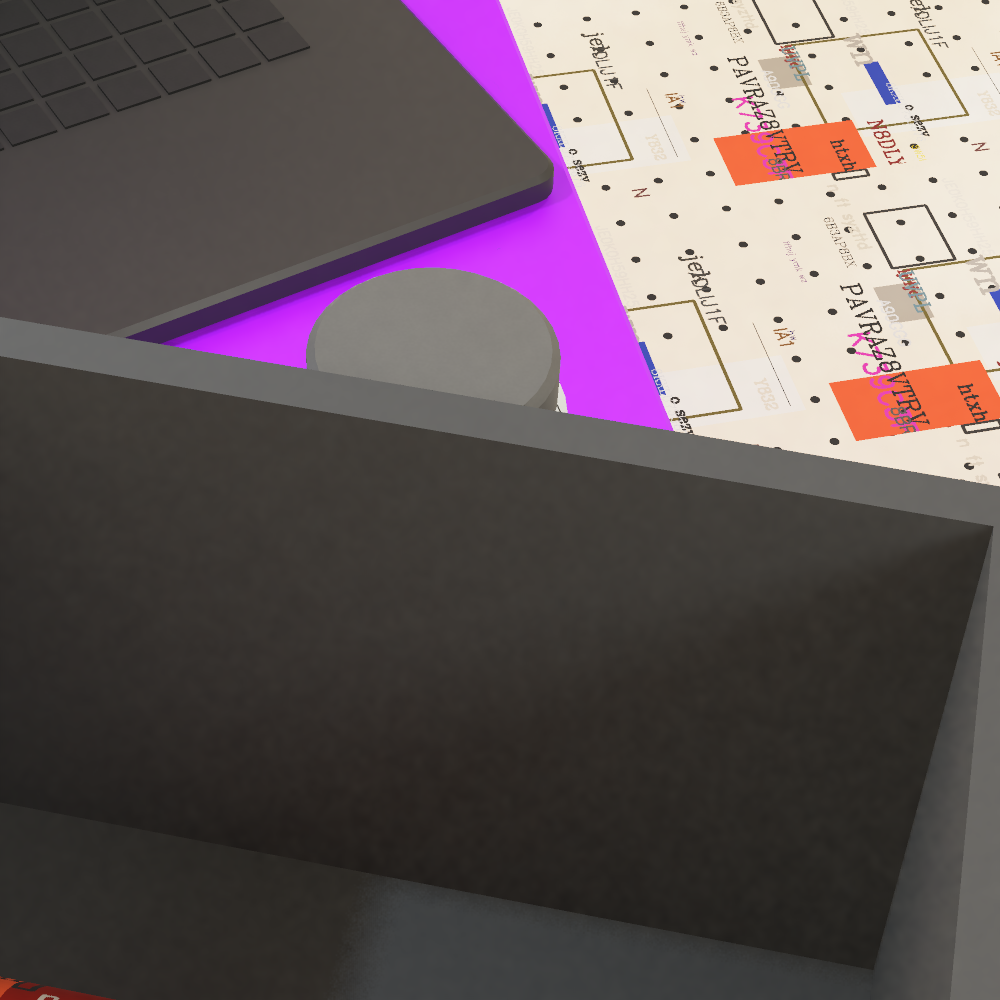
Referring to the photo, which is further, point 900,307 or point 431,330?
point 900,307

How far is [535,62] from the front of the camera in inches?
74.52

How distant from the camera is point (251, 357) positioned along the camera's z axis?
2.532 ft

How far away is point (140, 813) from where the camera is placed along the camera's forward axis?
0.639 metres

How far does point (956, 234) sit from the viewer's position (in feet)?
5.822

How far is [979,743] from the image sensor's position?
0.463 meters

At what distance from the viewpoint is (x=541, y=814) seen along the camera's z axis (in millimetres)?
604

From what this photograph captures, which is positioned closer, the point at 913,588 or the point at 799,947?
the point at 913,588

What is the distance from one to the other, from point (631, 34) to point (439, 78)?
109.9 centimetres

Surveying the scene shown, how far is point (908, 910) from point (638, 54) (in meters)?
1.425

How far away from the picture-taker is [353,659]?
0.575 m

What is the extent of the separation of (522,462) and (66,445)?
0.102 meters

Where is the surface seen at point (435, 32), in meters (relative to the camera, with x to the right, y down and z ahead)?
(-0.023, -0.167, 0.887)

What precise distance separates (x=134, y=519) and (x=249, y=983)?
5.20 inches

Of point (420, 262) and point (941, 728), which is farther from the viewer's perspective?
point (420, 262)

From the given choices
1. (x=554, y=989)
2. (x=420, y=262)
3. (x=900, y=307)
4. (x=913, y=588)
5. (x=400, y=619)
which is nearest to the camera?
(x=913, y=588)

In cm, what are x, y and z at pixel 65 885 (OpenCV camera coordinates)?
(-11.1, 9.8, 63.2)

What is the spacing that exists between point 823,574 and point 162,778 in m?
0.193

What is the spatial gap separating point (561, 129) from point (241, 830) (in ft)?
4.137

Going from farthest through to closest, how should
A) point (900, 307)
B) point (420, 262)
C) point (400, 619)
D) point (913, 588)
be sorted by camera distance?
point (900, 307), point (420, 262), point (400, 619), point (913, 588)

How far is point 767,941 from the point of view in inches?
24.57

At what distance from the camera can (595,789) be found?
23.32 inches

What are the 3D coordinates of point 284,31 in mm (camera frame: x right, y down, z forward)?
(-75, -163, 864)
